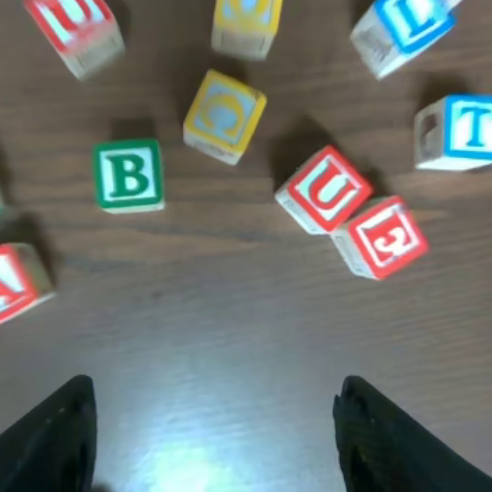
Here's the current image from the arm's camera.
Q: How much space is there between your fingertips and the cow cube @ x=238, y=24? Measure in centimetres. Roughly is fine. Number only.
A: 17
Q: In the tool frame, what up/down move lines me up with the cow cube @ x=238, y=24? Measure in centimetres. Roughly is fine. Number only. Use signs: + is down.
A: -7
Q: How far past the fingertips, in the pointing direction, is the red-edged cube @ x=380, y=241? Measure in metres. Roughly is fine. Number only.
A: 0.12
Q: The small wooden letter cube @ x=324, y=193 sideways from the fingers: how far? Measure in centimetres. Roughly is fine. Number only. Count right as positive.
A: +5
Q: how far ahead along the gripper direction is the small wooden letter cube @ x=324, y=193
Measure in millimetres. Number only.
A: 126
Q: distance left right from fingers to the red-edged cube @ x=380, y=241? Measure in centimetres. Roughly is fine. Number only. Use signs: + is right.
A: +8
